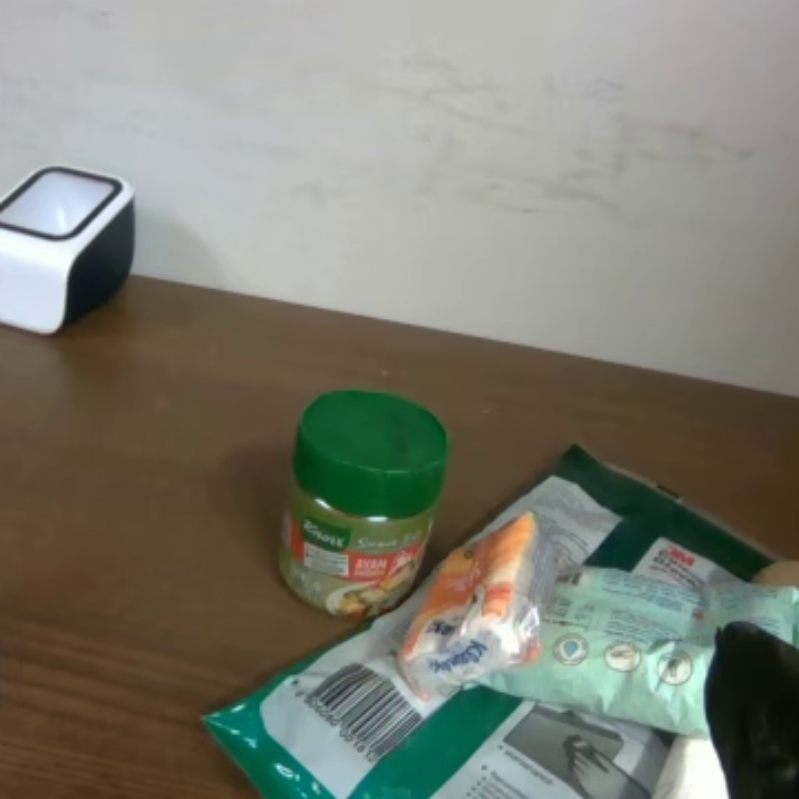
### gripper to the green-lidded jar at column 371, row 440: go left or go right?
Right, that's it.

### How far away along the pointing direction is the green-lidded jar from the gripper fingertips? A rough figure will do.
I'd say 0.19 m.

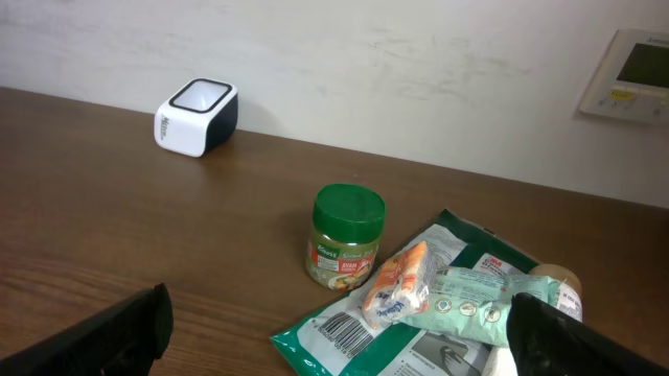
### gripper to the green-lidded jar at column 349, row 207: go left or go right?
Right, that's it.

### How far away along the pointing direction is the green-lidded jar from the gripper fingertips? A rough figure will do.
I'd say 0.19 m.

